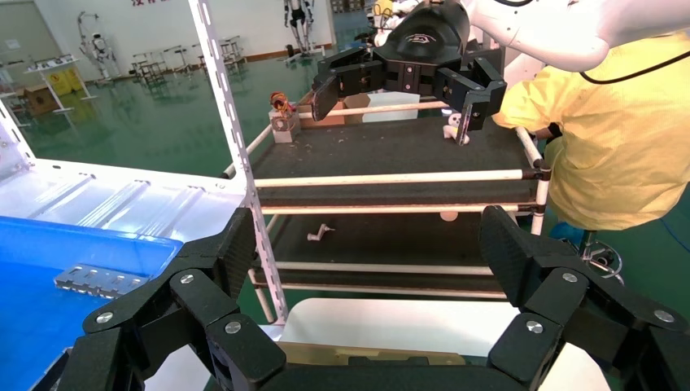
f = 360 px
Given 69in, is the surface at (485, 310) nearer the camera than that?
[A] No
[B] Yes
B
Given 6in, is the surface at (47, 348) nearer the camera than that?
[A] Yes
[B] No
B
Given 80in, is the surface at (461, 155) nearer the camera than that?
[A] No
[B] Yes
B
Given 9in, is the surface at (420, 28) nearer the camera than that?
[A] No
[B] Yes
A
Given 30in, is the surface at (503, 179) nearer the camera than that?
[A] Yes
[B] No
B
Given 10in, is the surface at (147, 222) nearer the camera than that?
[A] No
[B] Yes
A
